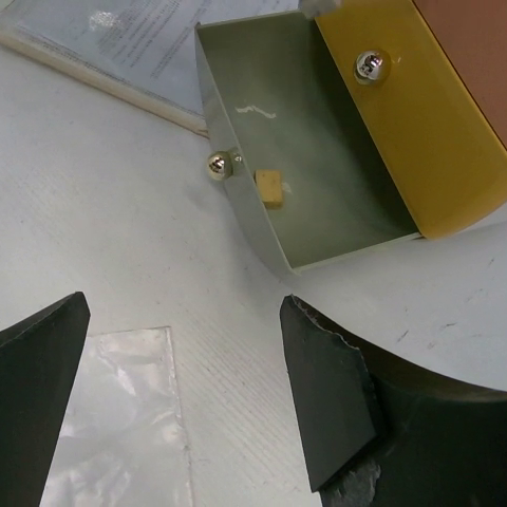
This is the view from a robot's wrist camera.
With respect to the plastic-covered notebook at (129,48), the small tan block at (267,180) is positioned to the right in the frame.
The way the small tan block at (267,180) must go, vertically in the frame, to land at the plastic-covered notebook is up.
